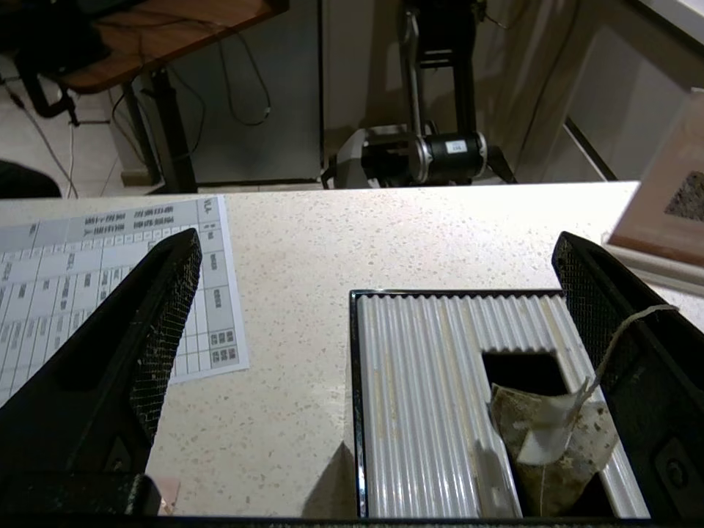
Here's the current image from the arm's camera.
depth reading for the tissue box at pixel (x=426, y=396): 6.8 in
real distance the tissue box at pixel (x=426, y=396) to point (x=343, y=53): 65.9 in
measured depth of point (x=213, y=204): 19.0 in
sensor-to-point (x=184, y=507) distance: 11.1 in
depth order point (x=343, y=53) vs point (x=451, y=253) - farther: point (x=343, y=53)
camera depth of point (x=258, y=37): 61.5 in
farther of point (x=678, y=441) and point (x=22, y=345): point (x=22, y=345)
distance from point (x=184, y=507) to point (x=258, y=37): 61.9 in
